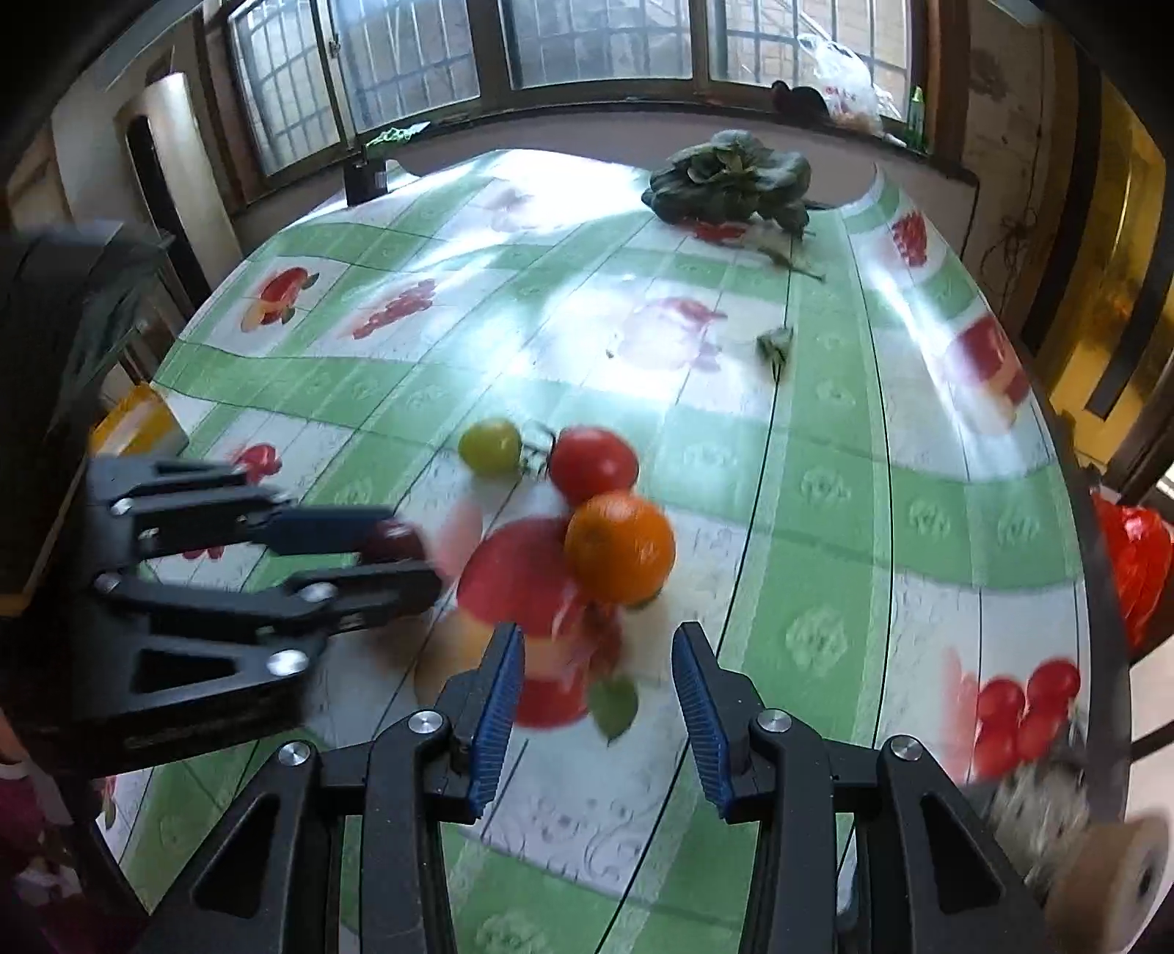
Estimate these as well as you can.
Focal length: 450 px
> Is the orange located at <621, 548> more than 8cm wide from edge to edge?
No.
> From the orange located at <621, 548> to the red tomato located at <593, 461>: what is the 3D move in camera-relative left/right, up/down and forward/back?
0.8cm left, then 2.9cm up, then 2.8cm forward.
